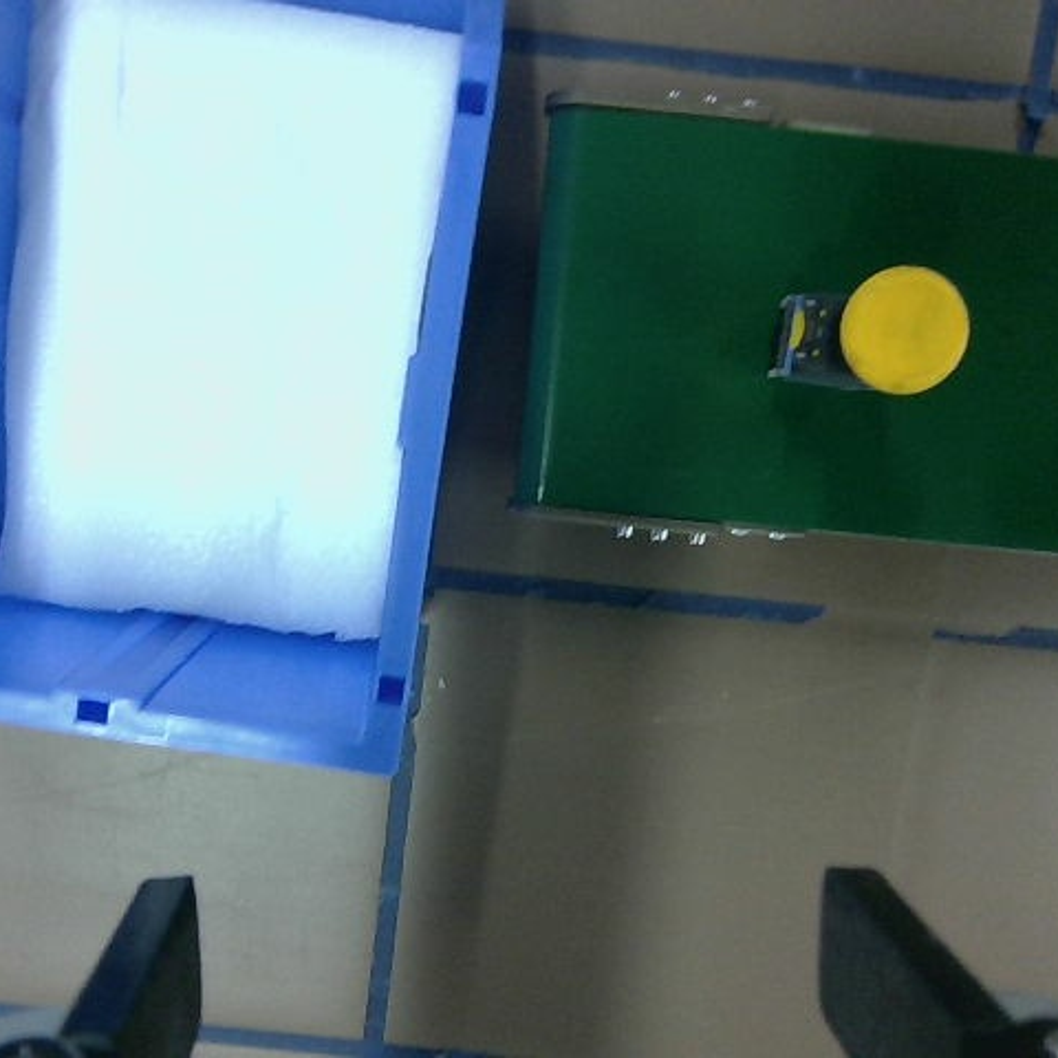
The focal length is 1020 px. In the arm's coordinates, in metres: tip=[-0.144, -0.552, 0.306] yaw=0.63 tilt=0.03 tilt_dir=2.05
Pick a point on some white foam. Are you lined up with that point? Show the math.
White foam: pixel (232, 166)
Going straight down, the gripper lands at: (452, 604)
Gap right in the picture: about -0.086 m
Gap up in the picture: about 0.185 m
Picture right, in the arm's axes = (cos(yaw), sin(yaw)) = (cos(0.63), sin(0.63)) = (0.808, 0.589)
Picture up, in the arm's axes = (-sin(yaw), cos(yaw)) = (-0.589, 0.808)
Move = gap right * picture right + gap up * picture up = -0.086 * (0.808, 0.589) + 0.185 * (-0.589, 0.808) = (-0.178, 0.099) m
Goal = tip + move = (-0.144, -0.552) + (-0.178, 0.099) = (-0.322, -0.453) m
Distance to move = sqrt((-0.178)^2 + 0.099^2) = 0.204 m
Lined up (within 0.02 m)? 0.204 >= 0.02, so no
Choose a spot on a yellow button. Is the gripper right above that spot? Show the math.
Yellow button: pixel (904, 331)
Going straight down, the gripper lands at: (452, 604)
Gap right in the picture: about 0.135 m
Gap up in the picture: about 0.103 m
Picture right, in the arm's axes = (cos(yaw), sin(yaw)) = (cos(0.63), sin(0.63)) = (0.808, 0.589)
Picture up, in the arm's axes = (-sin(yaw), cos(yaw)) = (-0.589, 0.808)
Move = gap right * picture right + gap up * picture up = 0.135 * (0.808, 0.589) + 0.103 * (-0.589, 0.808) = (0.048, 0.163) m
Goal = tip + move = (-0.144, -0.552) + (0.048, 0.163) = (-0.096, -0.389) m
Distance to move = sqrt(0.048^2 + 0.163^2) = 0.170 m
Lined up (within 0.02 m)? 0.170 >= 0.02, so no
